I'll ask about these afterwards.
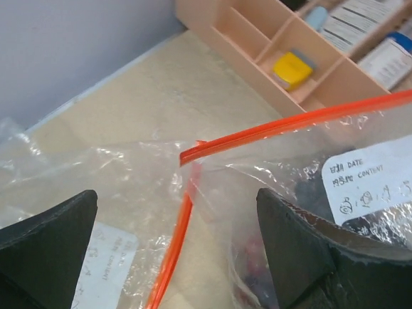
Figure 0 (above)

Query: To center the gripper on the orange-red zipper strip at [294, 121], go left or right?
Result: Right.
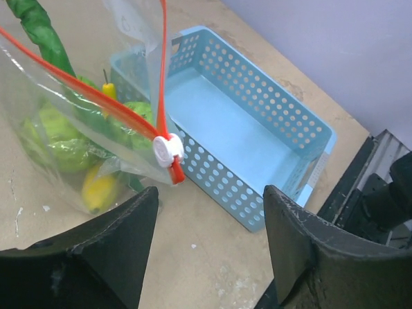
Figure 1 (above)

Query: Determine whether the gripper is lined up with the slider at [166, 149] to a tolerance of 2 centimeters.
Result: No.
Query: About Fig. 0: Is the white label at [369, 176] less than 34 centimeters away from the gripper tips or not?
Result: Yes.
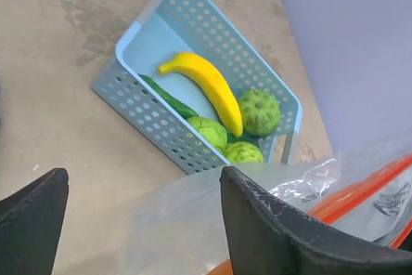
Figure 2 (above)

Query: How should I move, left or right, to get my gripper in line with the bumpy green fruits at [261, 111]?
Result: Right.
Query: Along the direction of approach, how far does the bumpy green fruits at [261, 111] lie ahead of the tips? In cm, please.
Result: 29.1 centimeters.
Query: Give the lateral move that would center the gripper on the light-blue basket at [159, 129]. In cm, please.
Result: 0.4 centimeters right.
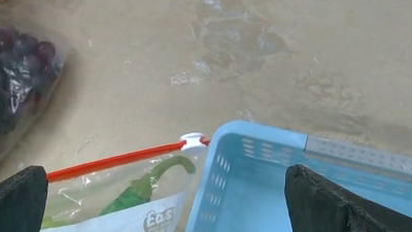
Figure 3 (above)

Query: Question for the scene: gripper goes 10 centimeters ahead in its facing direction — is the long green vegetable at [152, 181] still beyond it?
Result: No.
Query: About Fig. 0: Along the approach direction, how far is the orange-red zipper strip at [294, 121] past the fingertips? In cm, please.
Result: 7.8 centimeters.
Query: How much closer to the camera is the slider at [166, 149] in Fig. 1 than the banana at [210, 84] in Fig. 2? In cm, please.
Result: 40.7 centimeters.
